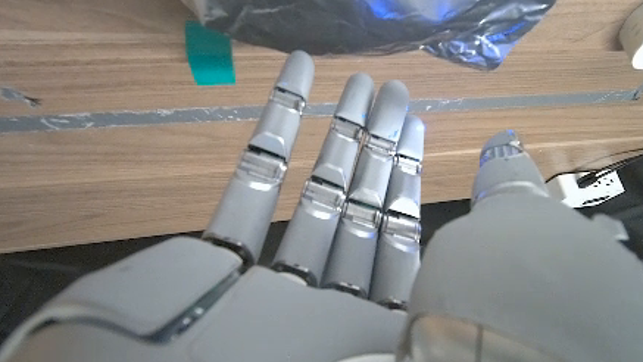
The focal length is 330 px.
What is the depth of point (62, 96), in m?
0.241
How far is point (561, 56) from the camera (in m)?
0.313
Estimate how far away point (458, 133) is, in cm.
39.9
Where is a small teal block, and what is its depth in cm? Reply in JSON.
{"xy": [206, 43], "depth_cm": 20.7}
